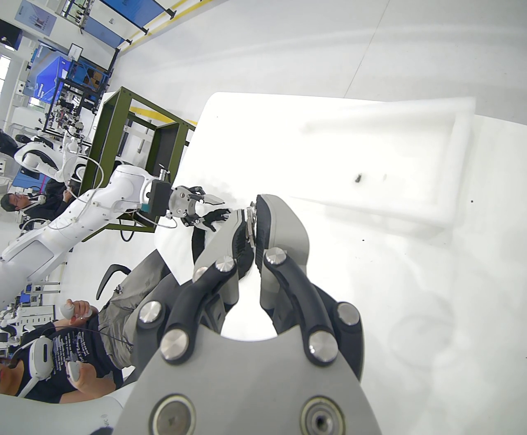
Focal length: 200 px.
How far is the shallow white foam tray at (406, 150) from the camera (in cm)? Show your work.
Actual size ≈ 16.3 cm
Edges: (369, 212), (389, 103)
Size in pixels = √((389 - 369)² + (212 - 103)²) = 111 px
Depth = focal length · actual size / size in pixels = 200 · 16.3 / 111 = 29.4 cm
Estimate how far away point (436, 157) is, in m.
0.248
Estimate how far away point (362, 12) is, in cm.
102.1
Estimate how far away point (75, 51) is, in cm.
481.6
